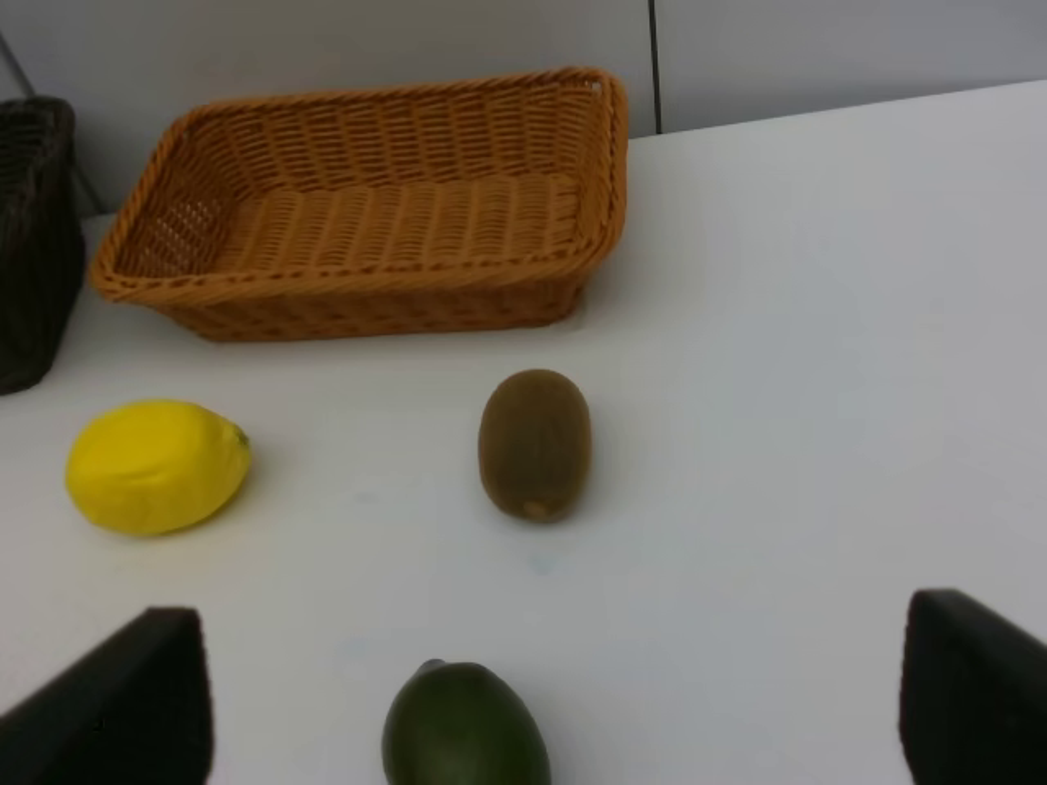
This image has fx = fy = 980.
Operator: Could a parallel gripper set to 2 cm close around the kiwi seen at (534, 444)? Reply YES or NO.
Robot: NO
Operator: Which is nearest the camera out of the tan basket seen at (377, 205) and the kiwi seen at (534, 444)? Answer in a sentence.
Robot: The kiwi is closest.
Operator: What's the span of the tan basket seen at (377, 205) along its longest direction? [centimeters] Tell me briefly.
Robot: About 29.4 cm.
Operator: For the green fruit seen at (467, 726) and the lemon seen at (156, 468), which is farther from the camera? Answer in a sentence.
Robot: The lemon lies farther out.
